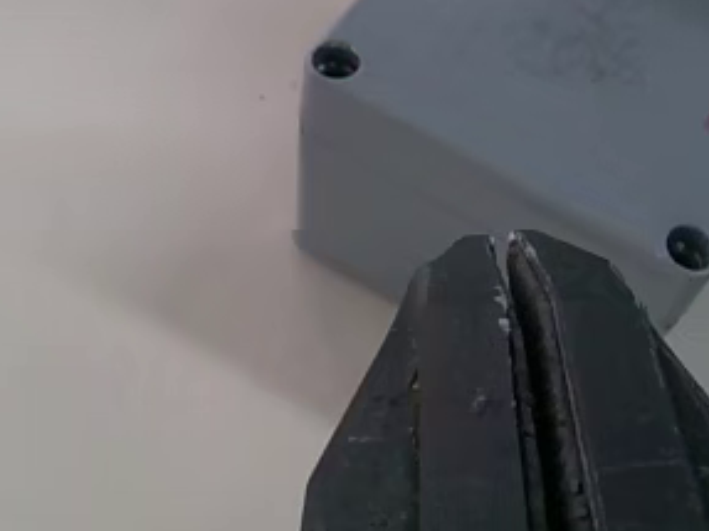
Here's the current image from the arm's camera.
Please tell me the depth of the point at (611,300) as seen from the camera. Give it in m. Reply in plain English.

Seen from the camera, the point at (611,300) lies at a depth of 0.077 m.

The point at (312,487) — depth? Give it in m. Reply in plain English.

The point at (312,487) is at a depth of 0.066 m.

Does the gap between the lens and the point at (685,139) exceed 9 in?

No.

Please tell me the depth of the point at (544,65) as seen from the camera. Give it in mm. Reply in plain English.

Relative to the camera, the point at (544,65) sits at a depth of 151 mm.

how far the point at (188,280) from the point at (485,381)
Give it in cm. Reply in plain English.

The point at (485,381) lies at a distance from the point at (188,280) of about 12.9 cm.

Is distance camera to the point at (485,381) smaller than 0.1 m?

Yes.

